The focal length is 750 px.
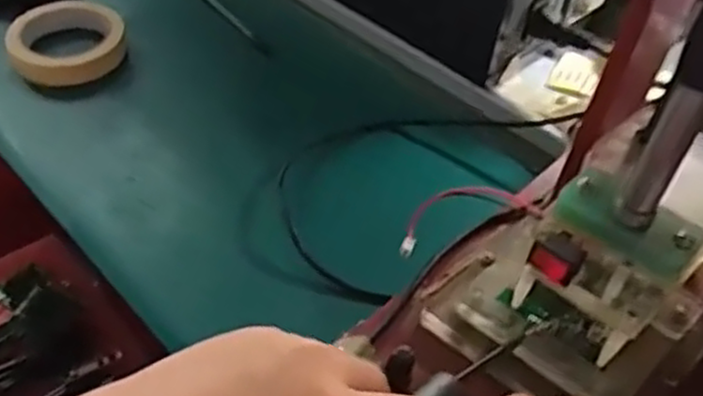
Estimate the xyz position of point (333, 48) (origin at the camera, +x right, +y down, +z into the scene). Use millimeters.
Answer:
(-19, -133, 685)

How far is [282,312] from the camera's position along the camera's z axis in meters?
0.480

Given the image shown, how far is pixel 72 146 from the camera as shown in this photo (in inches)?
22.78

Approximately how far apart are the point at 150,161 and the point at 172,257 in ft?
0.314

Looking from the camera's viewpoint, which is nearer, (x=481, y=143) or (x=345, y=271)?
(x=345, y=271)

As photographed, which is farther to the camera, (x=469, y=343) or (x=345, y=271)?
(x=345, y=271)

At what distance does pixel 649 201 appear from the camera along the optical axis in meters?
0.342

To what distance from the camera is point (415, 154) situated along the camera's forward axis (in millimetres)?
582

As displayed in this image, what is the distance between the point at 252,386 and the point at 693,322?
0.780ft

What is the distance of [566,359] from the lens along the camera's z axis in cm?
35.5

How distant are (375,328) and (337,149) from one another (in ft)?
0.775

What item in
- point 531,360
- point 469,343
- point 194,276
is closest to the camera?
point 531,360

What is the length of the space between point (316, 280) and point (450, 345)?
138 millimetres

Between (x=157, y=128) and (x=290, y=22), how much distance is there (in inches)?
7.18

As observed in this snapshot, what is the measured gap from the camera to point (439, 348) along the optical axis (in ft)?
1.279

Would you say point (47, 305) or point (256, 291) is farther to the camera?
point (47, 305)

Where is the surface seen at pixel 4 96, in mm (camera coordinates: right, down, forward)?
(-294, -86, 611)

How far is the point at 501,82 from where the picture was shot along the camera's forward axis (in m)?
0.627

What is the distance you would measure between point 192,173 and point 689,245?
337mm

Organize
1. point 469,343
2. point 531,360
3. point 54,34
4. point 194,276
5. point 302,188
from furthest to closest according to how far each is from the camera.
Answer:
point 54,34 > point 302,188 > point 194,276 > point 469,343 > point 531,360

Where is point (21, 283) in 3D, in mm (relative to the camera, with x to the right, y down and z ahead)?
(-347, 90, 746)

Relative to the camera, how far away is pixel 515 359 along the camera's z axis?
0.348 metres

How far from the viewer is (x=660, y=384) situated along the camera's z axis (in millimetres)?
366
